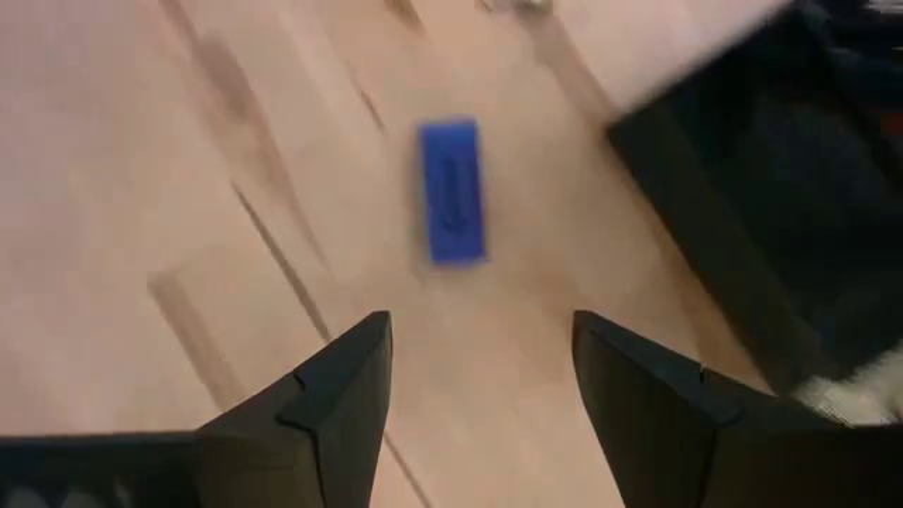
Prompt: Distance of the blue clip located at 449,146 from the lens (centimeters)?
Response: Maybe 17.7 cm.

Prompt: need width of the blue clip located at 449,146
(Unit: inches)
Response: roughly 0.8 in

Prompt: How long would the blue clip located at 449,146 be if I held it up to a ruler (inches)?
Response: Around 2.1 in long.

